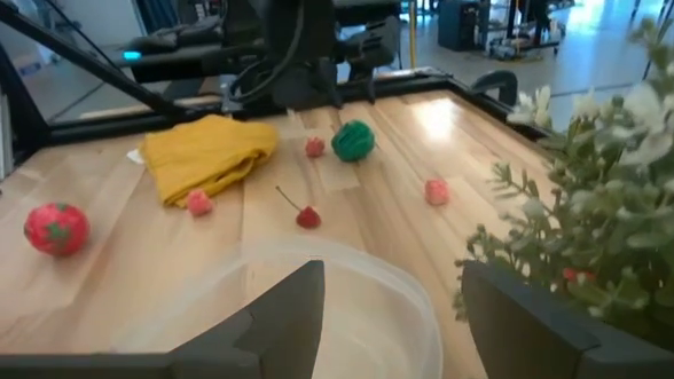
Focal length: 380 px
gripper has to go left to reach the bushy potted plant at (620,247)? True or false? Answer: false
